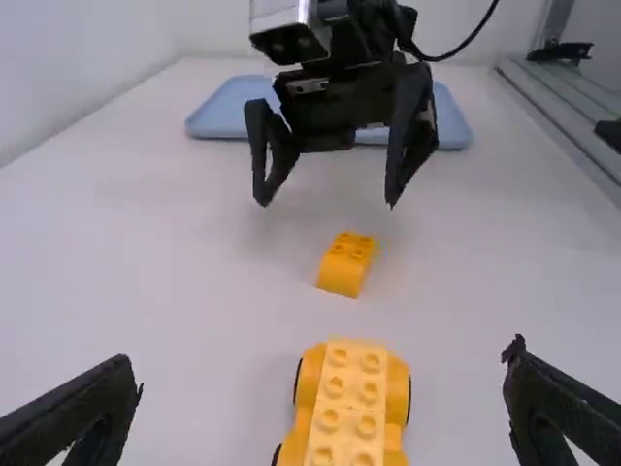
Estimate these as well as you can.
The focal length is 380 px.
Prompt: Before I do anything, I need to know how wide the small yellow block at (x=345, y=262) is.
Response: 33 mm

